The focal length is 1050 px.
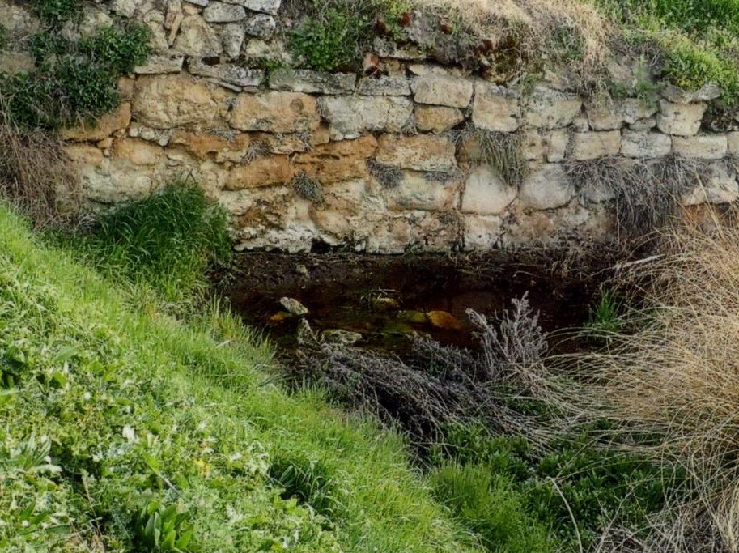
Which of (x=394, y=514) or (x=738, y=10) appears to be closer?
(x=394, y=514)

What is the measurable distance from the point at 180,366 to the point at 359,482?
1228mm

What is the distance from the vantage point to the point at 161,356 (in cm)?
545

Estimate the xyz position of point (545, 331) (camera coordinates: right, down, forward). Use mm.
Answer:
(1309, 409, 7680)

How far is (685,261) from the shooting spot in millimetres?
7496

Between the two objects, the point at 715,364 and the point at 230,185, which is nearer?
the point at 715,364

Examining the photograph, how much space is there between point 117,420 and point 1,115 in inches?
160

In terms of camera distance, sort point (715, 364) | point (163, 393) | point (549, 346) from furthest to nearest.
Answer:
point (549, 346), point (715, 364), point (163, 393)

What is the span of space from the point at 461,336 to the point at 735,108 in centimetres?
308

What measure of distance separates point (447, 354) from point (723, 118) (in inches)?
130

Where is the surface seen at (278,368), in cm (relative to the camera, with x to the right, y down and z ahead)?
(-54, 57, 668)

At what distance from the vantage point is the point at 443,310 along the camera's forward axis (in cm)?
784

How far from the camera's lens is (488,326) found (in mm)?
7119

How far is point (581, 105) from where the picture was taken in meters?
8.24

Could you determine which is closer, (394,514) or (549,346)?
(394,514)

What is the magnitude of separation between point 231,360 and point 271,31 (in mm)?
2906

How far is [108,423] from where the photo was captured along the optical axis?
160 inches

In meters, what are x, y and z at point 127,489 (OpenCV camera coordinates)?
(-0.78, 0.70, 3.65)

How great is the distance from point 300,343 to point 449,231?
5.65 ft

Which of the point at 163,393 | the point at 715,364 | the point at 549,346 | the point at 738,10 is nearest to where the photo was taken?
the point at 163,393

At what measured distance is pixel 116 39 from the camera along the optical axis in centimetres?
763

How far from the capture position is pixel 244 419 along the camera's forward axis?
5176mm

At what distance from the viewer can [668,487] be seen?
17.8 feet
